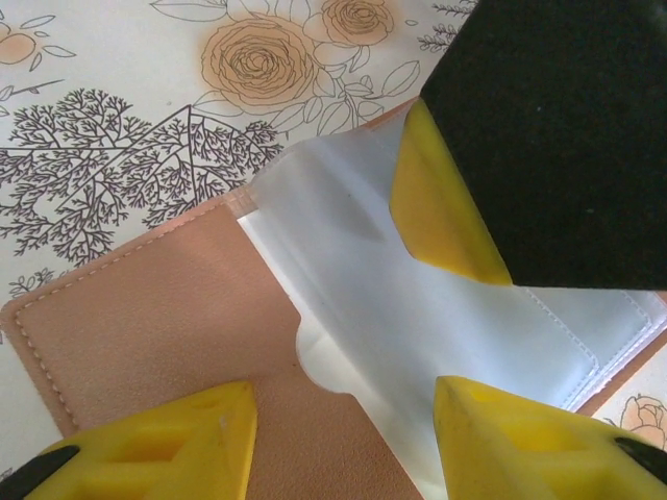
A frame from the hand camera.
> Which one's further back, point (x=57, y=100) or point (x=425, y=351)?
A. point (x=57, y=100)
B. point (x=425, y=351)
A
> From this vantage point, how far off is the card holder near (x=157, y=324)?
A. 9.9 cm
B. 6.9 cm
A
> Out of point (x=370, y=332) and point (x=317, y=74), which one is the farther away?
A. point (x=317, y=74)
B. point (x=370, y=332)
A
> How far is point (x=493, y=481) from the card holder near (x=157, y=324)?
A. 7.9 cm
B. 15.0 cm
A
